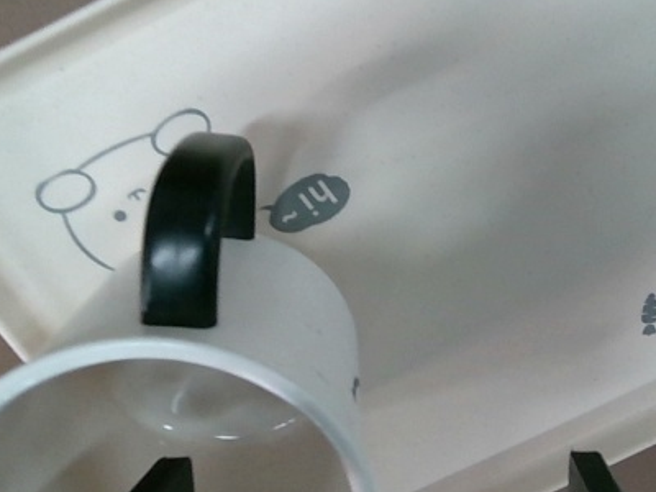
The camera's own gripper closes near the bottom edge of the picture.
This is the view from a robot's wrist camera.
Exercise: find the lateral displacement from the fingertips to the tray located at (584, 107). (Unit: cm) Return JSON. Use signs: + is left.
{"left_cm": -6.2}
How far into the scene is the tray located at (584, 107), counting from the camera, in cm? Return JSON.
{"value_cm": 20.8}
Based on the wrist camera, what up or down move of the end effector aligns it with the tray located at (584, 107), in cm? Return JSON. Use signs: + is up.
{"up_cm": 9.8}
